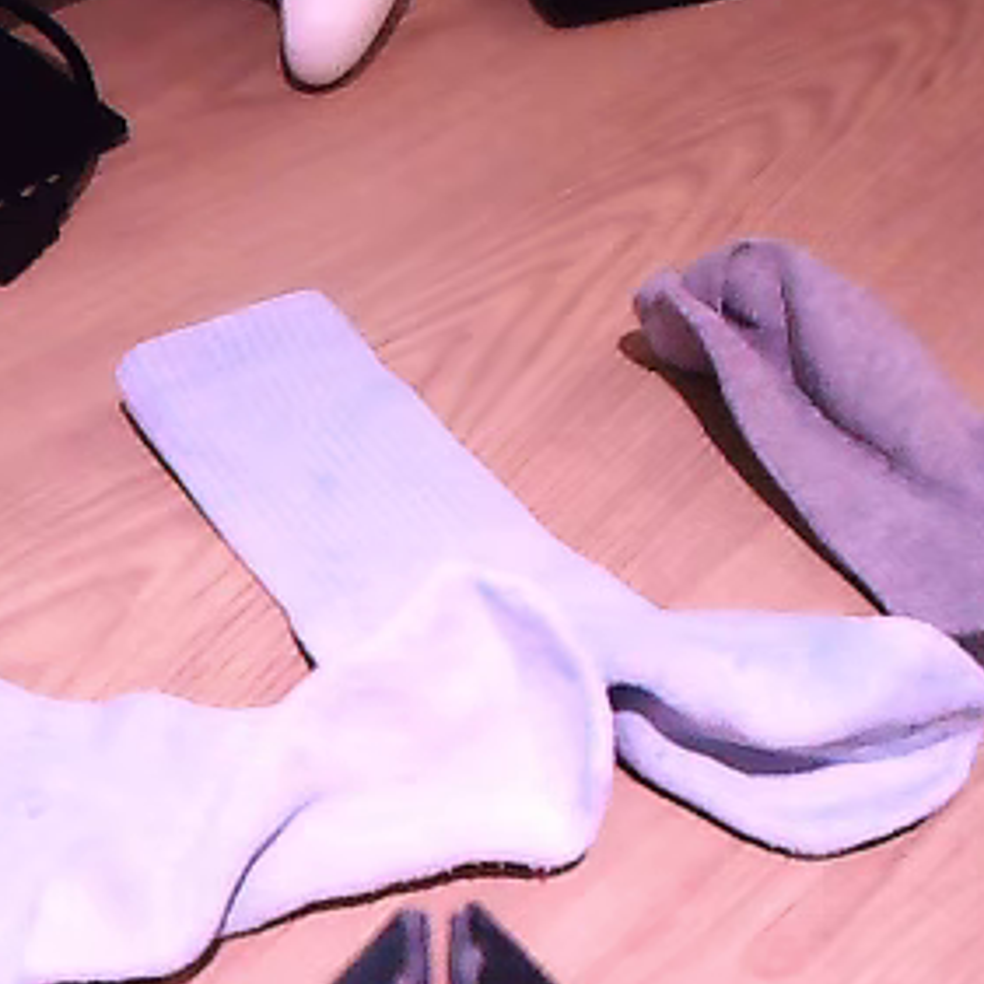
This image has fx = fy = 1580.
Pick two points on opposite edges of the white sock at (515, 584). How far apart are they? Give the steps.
True size ~ 23.4 cm
Edge pixels: (121, 371), (931, 810)
Size in the image = sqrt((931 - 121)**2 + (810 - 371)**2) = 921 px
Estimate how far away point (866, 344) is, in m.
0.418
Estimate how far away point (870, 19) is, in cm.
57.3
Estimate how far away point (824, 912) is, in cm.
34.0
